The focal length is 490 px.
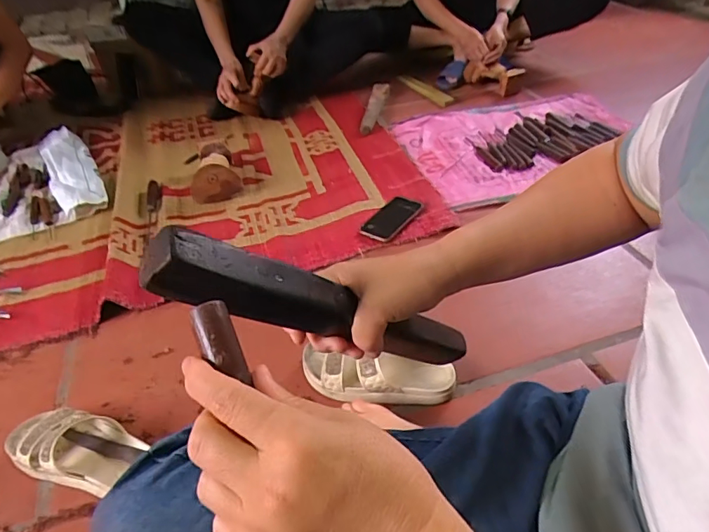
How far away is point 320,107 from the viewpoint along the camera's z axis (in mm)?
1415

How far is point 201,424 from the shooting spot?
227 millimetres

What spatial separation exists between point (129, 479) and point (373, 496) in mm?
170

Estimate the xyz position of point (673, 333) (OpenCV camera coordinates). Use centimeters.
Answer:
(15.9, 3.4, 24.3)

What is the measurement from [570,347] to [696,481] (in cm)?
59.0

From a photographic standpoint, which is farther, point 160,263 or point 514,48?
point 514,48

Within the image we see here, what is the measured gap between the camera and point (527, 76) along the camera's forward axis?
1.468m

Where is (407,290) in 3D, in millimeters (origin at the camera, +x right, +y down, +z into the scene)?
(38, 17, 349)

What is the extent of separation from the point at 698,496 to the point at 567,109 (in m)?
1.305

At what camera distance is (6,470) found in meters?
0.643

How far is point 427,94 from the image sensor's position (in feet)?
4.919

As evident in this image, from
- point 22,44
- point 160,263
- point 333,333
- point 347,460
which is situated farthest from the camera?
point 22,44

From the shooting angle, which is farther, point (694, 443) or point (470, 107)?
point (470, 107)

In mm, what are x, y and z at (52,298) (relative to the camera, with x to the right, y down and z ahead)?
(-557, 60, 896)

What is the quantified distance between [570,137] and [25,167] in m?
1.377

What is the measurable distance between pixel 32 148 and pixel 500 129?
1231 millimetres

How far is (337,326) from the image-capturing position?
0.363m

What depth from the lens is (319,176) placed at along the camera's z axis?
3.869ft

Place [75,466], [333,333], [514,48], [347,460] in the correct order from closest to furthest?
1. [347,460]
2. [333,333]
3. [75,466]
4. [514,48]

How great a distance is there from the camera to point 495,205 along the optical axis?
1.058m

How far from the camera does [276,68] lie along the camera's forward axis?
1.332m

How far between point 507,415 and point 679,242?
0.200 m

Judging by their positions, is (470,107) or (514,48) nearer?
(470,107)
